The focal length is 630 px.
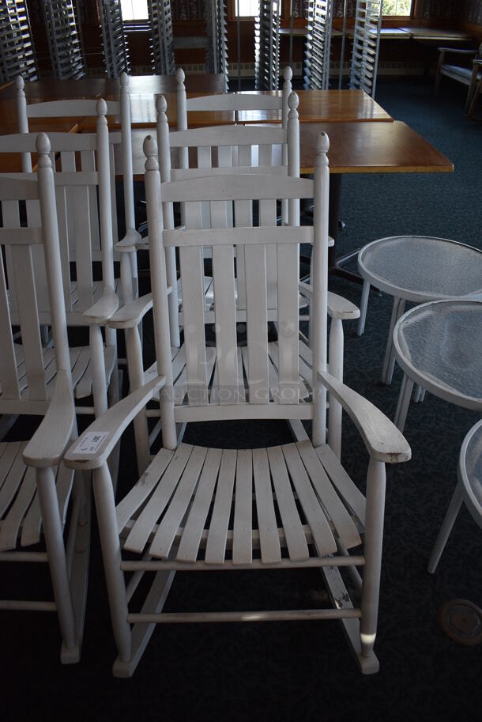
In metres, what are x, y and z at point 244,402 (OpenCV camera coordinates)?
(0.01, 0.11, 1.62)

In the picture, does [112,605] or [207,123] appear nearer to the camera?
[112,605]

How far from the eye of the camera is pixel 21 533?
130cm

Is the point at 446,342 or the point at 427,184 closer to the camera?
the point at 446,342

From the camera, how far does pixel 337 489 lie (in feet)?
4.69

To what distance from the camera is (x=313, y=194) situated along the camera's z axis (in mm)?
1508

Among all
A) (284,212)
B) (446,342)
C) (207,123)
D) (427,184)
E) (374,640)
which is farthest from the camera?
(427,184)

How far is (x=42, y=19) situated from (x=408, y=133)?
7.95 metres

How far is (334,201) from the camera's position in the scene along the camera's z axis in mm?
3070

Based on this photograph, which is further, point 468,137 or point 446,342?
point 468,137

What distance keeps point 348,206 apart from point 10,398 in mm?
3568

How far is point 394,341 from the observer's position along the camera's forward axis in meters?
1.88

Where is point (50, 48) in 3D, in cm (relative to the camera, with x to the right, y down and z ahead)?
(-167, -274, 554)

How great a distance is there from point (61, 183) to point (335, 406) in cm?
105

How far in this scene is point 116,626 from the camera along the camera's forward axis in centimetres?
137

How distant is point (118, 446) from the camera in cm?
213

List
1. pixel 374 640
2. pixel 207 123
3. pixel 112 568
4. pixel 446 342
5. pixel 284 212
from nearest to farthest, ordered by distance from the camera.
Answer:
pixel 112 568, pixel 374 640, pixel 446 342, pixel 284 212, pixel 207 123

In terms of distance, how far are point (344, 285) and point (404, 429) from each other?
1287 mm

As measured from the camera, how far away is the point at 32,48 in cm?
621

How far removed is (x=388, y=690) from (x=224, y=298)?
99cm

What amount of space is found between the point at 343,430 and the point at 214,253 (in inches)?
38.7

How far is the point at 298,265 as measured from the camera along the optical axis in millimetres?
1548

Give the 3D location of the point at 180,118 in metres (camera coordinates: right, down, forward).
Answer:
(-0.23, -0.94, 2.45)
